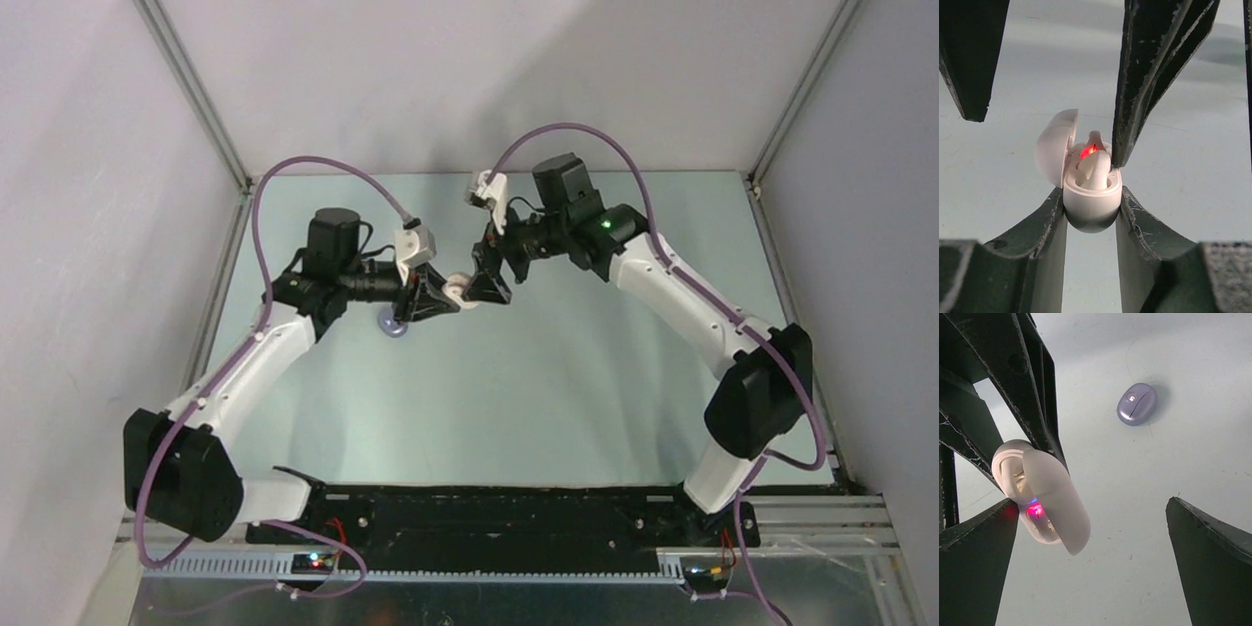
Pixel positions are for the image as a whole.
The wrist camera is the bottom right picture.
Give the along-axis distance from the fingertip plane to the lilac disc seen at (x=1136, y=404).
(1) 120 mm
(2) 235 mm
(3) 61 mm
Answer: (2)
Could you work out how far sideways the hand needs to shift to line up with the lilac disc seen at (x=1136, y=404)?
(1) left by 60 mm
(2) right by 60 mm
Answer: (2)
